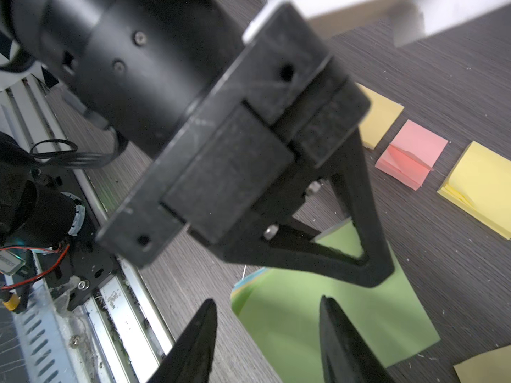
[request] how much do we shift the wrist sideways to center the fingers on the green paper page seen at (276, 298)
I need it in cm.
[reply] Right by 0.1 cm
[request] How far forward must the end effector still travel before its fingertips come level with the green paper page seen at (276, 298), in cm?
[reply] 1.1 cm
